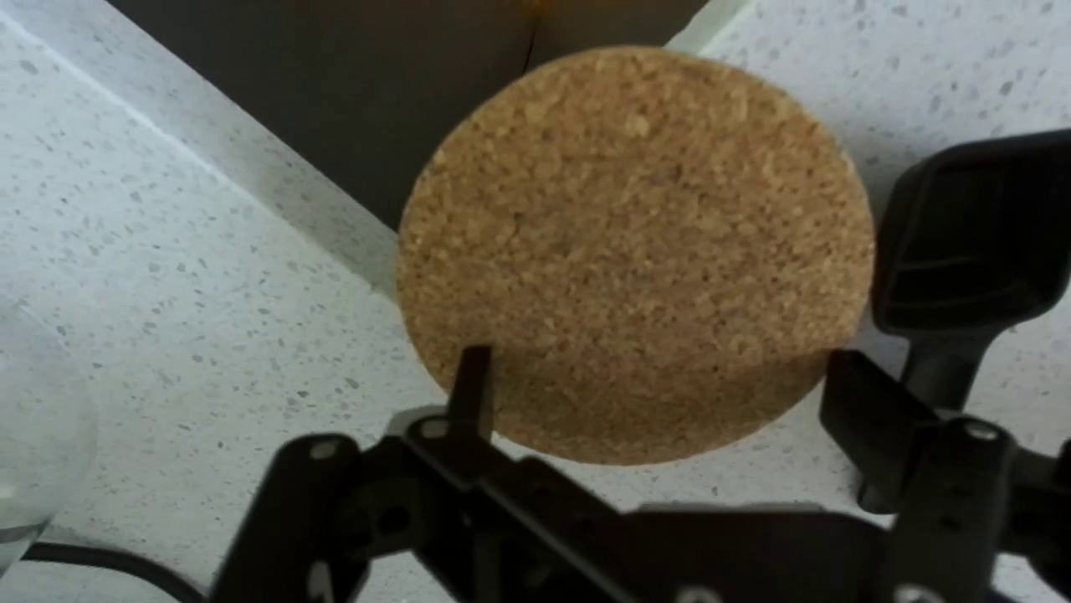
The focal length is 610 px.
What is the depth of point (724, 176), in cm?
12.8
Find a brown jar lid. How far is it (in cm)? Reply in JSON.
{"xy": [637, 252], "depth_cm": 13.6}
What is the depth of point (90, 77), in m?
0.158
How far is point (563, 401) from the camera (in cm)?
16.1
